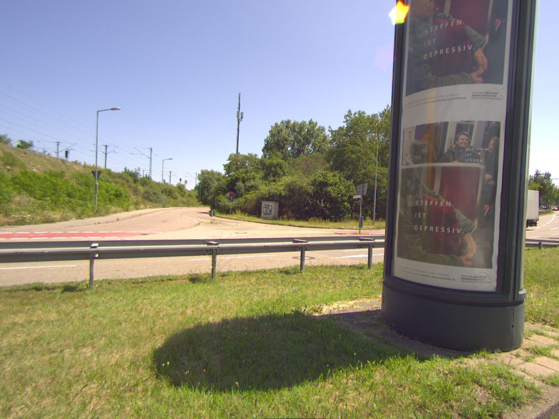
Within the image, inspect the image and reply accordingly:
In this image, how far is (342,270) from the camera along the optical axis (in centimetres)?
767

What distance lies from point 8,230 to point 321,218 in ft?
81.9

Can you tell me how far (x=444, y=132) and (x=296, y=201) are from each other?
35.1 meters

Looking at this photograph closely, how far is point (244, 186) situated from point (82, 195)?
20.6 meters

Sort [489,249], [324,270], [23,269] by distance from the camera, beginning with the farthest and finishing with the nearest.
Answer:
1. [23,269]
2. [324,270]
3. [489,249]

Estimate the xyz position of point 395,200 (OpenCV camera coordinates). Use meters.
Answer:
(1.30, -0.10, 3.81)

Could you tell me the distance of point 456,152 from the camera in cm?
331

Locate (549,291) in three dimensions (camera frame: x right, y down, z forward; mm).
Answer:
(4883, 1417, 5964)

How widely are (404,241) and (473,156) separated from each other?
107cm

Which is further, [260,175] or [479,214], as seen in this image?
[260,175]

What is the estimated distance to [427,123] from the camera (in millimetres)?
3456

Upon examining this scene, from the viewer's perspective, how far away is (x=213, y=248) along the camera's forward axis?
258 inches

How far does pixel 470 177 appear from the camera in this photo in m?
3.30

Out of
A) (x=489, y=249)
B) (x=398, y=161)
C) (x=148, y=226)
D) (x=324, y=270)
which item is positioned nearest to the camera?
(x=489, y=249)

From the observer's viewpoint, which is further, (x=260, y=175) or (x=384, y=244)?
(x=260, y=175)

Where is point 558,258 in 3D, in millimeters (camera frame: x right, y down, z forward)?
(8880, 1501, 10500)

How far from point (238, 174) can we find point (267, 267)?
43400mm

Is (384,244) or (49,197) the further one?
(49,197)

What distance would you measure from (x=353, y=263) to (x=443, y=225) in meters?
5.71

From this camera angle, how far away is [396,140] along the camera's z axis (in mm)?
3901

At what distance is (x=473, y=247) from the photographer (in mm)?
3285

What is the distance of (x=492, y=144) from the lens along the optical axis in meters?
3.22

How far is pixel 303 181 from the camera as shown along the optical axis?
3848cm
